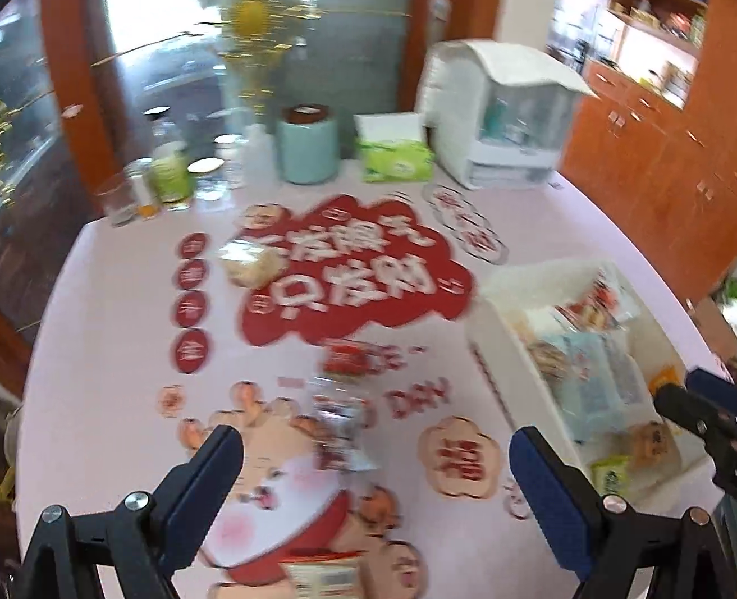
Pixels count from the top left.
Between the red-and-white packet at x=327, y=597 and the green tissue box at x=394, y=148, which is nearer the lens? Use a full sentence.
Of the red-and-white packet at x=327, y=597 and the green tissue box at x=394, y=148, the one nearer the lens is the red-and-white packet.
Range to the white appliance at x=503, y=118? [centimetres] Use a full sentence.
The white appliance at x=503, y=118 lies at roughly 53.0 cm from the camera.
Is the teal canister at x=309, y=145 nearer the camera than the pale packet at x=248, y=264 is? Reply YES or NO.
NO
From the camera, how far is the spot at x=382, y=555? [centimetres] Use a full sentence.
The spot at x=382, y=555 has a depth from the camera of 24.8 cm.
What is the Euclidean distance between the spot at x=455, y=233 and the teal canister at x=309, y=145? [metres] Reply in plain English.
Straight-line distance, the spot at x=455, y=233 to the teal canister at x=309, y=145: 0.290 m.
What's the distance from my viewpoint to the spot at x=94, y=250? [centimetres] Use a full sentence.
The range from the camera to the spot at x=94, y=250 is 49.5 cm.
